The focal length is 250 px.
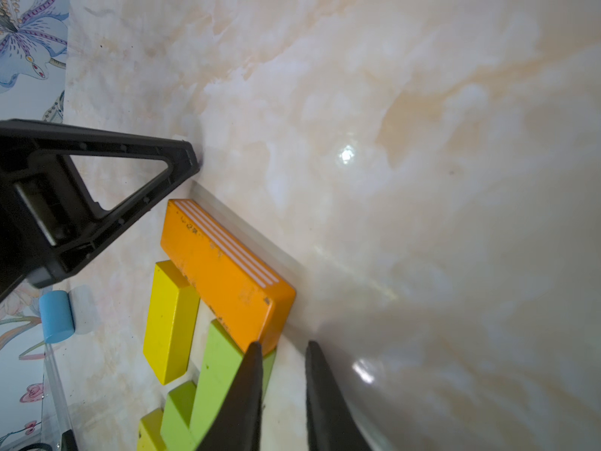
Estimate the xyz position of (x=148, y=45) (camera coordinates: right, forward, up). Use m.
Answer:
(-0.112, 0.177, 0.124)

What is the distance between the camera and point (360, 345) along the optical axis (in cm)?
8.7

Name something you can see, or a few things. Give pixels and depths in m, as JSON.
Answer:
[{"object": "lime green block", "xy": [216, 371], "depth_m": 0.110}]

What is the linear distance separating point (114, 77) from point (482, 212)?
29.4 cm

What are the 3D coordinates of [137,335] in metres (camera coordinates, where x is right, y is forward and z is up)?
(-0.132, 0.200, -0.082)

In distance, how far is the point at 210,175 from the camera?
135 mm

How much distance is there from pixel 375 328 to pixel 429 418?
2.6 centimetres

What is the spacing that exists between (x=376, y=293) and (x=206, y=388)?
0.089 meters

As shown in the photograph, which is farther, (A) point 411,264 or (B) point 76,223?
(B) point 76,223

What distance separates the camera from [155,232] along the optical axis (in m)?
0.176

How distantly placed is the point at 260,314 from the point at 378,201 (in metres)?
0.055

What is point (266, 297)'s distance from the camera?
0.090 m

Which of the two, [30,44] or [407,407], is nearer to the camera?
[407,407]

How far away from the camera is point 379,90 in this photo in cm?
8.1

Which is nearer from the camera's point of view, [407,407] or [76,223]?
[407,407]

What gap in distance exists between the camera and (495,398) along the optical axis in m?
0.067

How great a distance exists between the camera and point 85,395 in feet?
0.979

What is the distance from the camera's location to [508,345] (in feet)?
0.213
